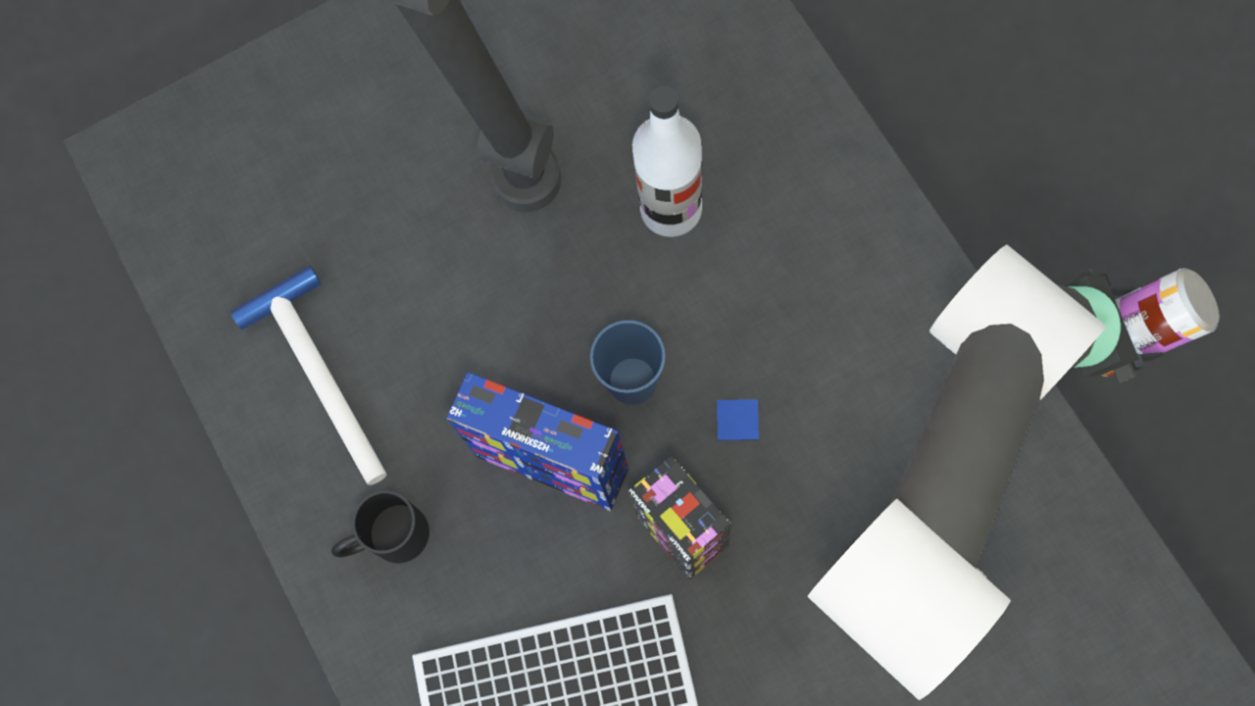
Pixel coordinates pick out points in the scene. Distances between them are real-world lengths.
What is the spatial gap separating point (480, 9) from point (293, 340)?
49.8 cm

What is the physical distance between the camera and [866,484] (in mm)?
1622

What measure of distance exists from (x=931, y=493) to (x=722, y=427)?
60.9 cm

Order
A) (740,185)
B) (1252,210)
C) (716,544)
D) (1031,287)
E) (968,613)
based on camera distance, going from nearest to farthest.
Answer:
(968,613) < (1031,287) < (716,544) < (740,185) < (1252,210)

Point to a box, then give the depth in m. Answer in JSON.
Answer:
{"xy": [680, 517], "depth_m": 1.453}

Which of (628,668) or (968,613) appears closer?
(968,613)

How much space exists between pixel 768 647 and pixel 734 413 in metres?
0.27

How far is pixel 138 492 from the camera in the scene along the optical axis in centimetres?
239.8

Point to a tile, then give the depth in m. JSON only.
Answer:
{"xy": [737, 420], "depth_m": 1.648}

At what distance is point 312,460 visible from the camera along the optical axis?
1.67 metres

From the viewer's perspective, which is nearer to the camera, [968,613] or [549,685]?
[968,613]

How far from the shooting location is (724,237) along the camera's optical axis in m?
1.71

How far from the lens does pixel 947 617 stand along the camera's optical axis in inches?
38.59

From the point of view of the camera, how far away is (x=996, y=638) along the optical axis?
156.7cm

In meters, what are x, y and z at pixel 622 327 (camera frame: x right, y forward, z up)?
(-0.006, 1.589, 0.028)

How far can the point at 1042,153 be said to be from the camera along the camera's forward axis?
8.119 feet

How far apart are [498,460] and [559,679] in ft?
0.83

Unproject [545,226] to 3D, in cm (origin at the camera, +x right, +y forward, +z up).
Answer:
(-10.1, 173.1, 15.5)

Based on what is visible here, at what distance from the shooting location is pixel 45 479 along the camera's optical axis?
2.41m
